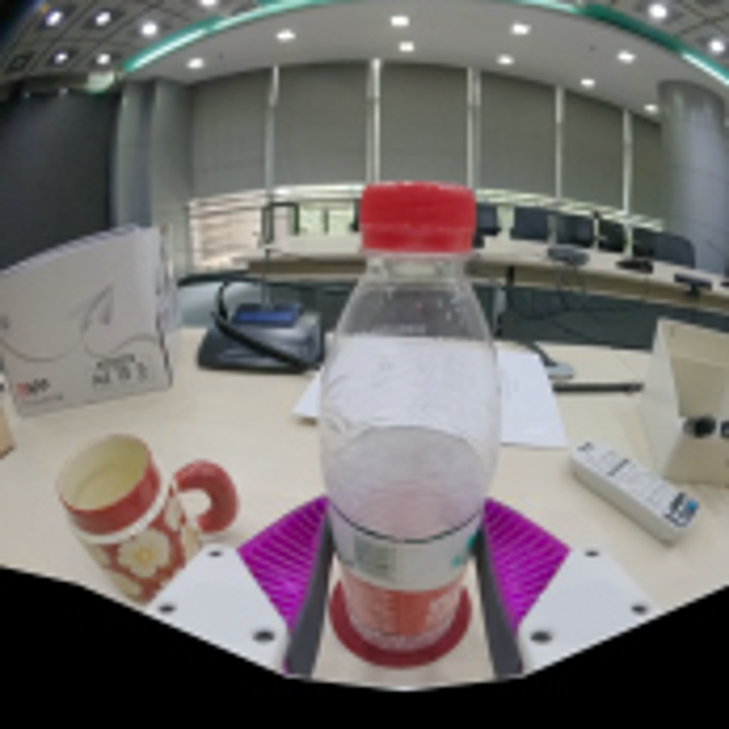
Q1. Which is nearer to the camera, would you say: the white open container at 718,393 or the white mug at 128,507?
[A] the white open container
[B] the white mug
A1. B

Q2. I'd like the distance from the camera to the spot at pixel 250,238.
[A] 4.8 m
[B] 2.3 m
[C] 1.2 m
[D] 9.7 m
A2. A

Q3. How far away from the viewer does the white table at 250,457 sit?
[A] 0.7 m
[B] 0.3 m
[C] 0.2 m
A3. B

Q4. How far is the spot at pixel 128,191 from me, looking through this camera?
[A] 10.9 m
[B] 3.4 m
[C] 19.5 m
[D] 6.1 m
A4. B

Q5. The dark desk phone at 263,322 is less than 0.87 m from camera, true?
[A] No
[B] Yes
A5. B

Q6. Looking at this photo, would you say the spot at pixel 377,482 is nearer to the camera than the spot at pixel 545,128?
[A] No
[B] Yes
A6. B

